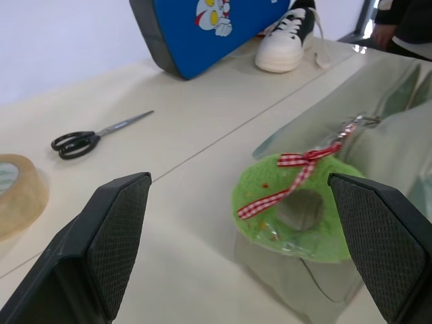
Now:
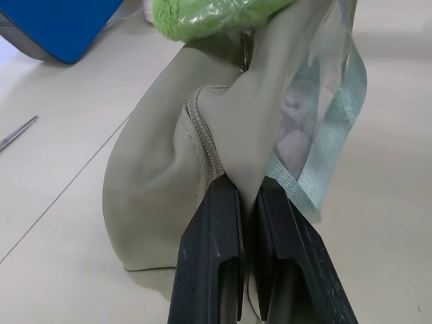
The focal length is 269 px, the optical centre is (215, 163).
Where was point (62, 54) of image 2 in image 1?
[184, 70]
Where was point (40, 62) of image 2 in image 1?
[162, 71]
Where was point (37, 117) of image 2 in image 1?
[153, 111]
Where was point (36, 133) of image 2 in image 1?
[150, 124]
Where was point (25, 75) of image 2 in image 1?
[147, 78]
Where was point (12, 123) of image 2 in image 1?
[132, 110]
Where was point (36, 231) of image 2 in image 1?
hidden
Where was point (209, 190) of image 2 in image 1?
on the gripper
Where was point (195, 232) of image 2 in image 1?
on the gripper
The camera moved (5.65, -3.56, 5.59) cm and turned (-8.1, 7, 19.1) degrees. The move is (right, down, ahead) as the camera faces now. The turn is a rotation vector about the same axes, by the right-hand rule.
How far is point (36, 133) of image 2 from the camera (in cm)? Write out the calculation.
In image 1: (150, 124)
Lens distortion: small
Without the rotation = (150, 124) rotated by (8.1, -7, -19.1) degrees = (96, 113)
Parallax in x = 96 − 36 = 60 px
Pixels from centre = 96 − 215 = -119 px
Depth = (focal length × move right − pixels from centre × move ahead) / parallax = (269 × 5.65 − (-119) × 5.59) / 60 = (1519.85 − (-665.21)) / 60 = 2185.06 / 60 = 36.4 cm
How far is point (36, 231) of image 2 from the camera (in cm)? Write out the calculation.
In image 1: hidden, so can't triangulate
Depth ≈ 25.7 cm
